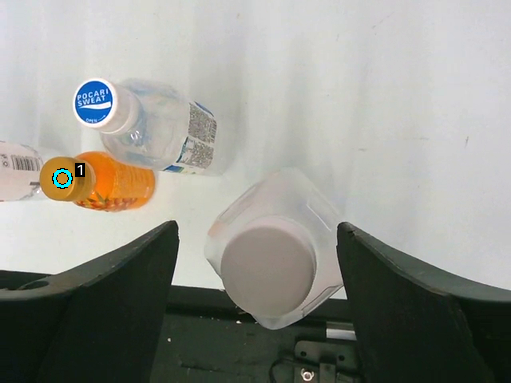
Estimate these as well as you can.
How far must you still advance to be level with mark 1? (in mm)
Approximately 101 millimetres.
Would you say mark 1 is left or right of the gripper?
Left, judging by the image.
